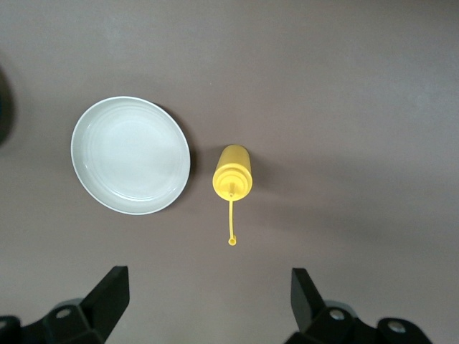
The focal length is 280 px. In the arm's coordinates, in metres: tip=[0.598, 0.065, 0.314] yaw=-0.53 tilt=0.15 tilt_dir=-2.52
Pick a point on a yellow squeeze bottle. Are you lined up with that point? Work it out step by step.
Yellow squeeze bottle: pixel (232, 180)
Where the gripper would land: (229, 190)
Offset right in the image ≈ 0.004 m
Offset up in the image ≈ 0.011 m
Image right, in the arm's axes = (cos(yaw), sin(yaw)) = (cos(-0.53), sin(-0.53)) = (0.863, -0.506)
Image up, in the arm's axes = (-sin(yaw), cos(yaw)) = (0.506, 0.863)
Move = offset right × image right + offset up × image up = 0.004 × (0.863, -0.506) + 0.011 × (0.506, 0.863) = (0.009, 0.007) m
New position = tip + move = (0.598, 0.065) + (0.009, 0.007) = (0.607, 0.072) m
Distance to move = √(0.009² + 0.007²) = 0.011 m
Lined up (within 0.02 m)? 0.011 < 0.02, so yes
